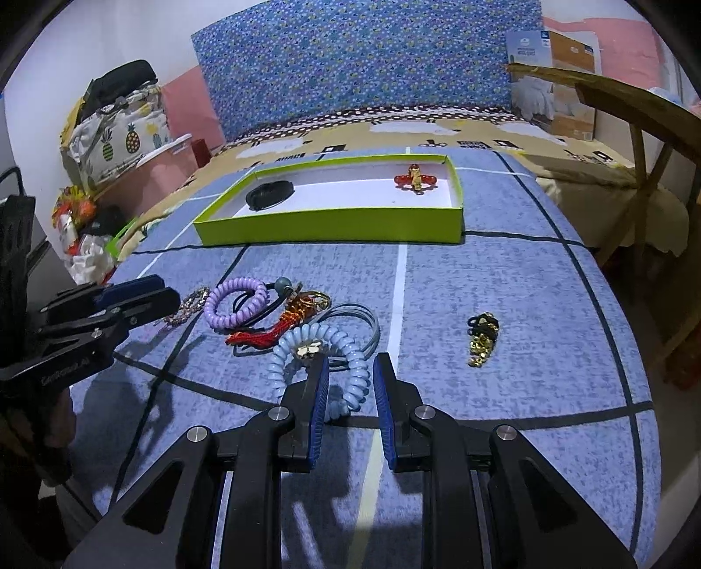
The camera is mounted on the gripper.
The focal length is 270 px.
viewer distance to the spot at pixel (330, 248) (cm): 23
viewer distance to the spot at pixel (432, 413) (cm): 8
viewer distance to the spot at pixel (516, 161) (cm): 34
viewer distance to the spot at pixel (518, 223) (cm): 22
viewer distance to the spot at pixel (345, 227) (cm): 22
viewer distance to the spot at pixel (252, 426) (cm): 7
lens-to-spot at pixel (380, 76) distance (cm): 104
